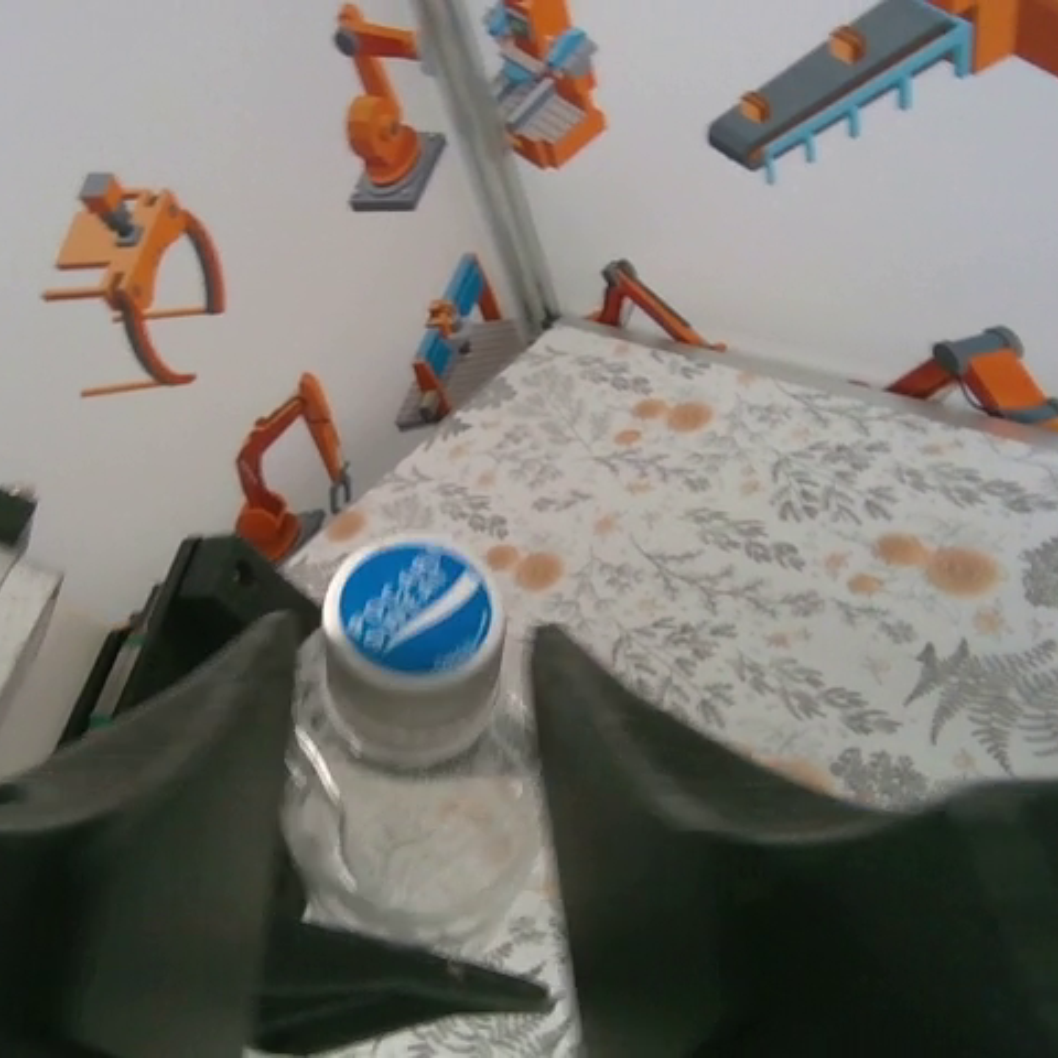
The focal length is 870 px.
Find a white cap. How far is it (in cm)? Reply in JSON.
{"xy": [413, 616], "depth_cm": 13.6}
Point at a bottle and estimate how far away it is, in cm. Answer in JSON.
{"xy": [408, 799], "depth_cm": 16.1}
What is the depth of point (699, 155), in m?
0.714
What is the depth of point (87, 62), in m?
0.638
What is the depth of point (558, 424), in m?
0.827
